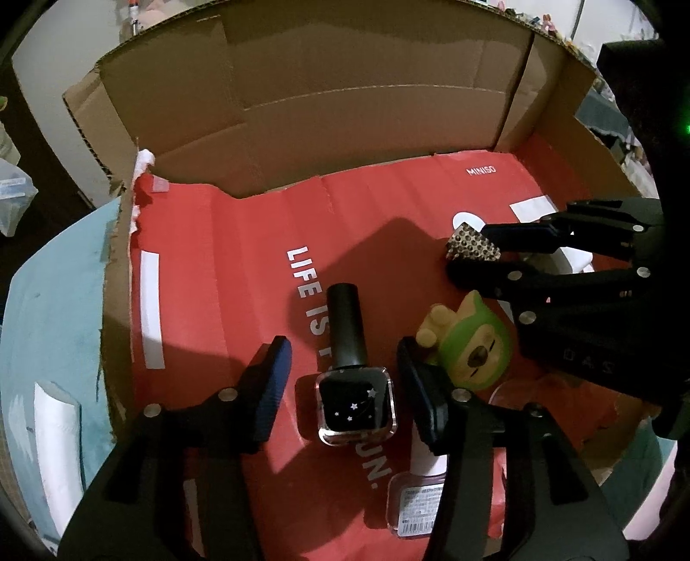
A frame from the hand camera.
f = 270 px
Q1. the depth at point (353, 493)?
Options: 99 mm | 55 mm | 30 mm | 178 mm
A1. 99 mm

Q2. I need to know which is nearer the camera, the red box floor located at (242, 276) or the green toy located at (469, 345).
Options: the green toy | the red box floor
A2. the green toy

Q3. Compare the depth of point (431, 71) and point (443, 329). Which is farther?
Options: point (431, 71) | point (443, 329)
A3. point (431, 71)

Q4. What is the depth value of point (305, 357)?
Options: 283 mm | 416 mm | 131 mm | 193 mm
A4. 131 mm

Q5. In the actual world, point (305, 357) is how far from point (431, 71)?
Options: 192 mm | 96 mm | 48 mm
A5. 192 mm

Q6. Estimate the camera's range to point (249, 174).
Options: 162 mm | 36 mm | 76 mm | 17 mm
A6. 162 mm

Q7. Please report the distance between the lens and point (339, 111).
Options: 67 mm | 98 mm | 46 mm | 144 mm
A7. 144 mm

